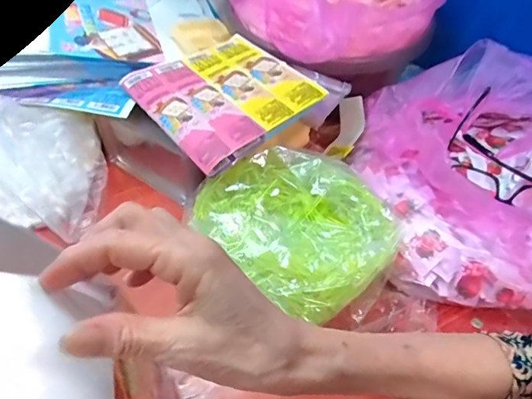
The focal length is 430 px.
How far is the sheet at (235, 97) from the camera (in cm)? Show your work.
Opposite edges: (121, 84), (325, 94)
Physical size ≈ 22.8 cm
Size in the image = sqrt((325 - 121)^2 + (94 - 84)^2) = 204 px
Depth = focal length * physical size / size in the image = 430 * 22.8 / 204 = 48.1 cm
